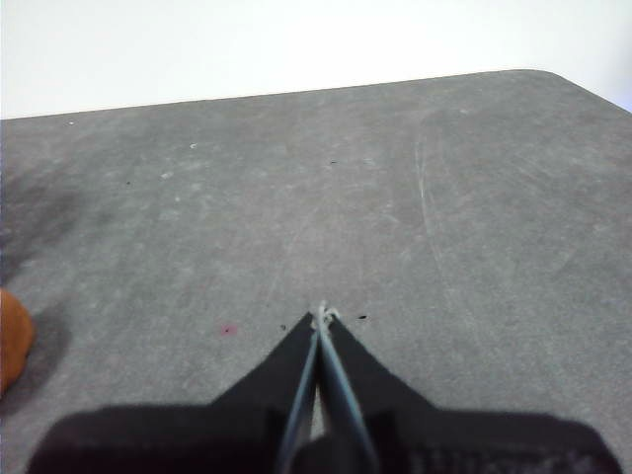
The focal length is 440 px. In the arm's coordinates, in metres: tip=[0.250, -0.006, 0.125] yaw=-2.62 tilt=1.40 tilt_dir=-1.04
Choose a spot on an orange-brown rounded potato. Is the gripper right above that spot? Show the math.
Orange-brown rounded potato: pixel (16, 325)
Going straight down, the gripper lands: below the image
Gap right in the image ≈ -0.186 m
Gap up in the image ≈ 0.099 m
Image right, in the arm's axes = (cos(yaw), sin(yaw)) = (cos(-2.62), sin(-2.62)) = (-0.867, -0.498)
Image up, in the arm's axes = (-sin(yaw), cos(yaw)) = (0.498, -0.867)
Move = gap right × image right + gap up × image up = -0.186 × (-0.867, -0.498) + 0.099 × (0.498, -0.867) = (0.211, 0.007) m
New position = tip + move = (0.250, -0.006) + (0.211, 0.007) = (0.461, 0.001) m
Length of the move = √(0.211² + 0.007²) = 0.211 m
Lined up (within 0.02 m)? 0.211 ≥ 0.02, so no
